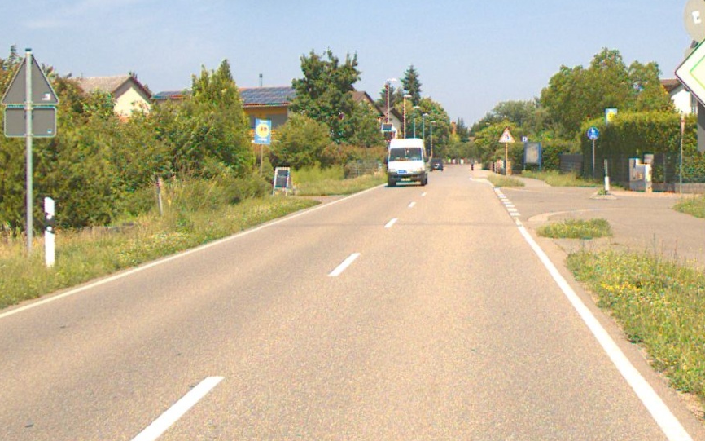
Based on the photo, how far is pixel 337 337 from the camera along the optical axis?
11412mm

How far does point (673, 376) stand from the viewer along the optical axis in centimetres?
934

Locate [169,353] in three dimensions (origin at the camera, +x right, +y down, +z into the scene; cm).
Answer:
(-143, 99, 1064)

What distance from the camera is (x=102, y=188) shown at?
30.7 m

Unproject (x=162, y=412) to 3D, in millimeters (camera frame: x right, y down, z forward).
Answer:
(-1139, 1101, 8204)

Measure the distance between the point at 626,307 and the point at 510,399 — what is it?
15.8ft

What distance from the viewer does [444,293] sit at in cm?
1507

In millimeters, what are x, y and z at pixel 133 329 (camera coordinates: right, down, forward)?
(-2023, 960, 12558)

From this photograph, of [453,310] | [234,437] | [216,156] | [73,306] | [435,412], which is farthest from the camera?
[216,156]

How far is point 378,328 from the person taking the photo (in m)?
12.1

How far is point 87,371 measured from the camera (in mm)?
10053

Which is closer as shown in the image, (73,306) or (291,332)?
(291,332)

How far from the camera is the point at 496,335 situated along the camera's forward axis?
11415 millimetres

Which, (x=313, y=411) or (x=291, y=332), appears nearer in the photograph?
(x=313, y=411)

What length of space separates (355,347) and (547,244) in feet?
43.8

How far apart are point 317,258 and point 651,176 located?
40.2m

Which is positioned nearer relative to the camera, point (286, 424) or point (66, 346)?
point (286, 424)

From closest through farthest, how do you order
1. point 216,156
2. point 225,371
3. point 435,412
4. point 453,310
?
point 435,412, point 225,371, point 453,310, point 216,156

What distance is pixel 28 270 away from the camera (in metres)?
18.8

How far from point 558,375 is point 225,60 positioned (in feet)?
170

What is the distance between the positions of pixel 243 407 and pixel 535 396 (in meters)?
1.89

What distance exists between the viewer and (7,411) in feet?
28.0

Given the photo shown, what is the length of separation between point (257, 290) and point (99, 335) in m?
3.75
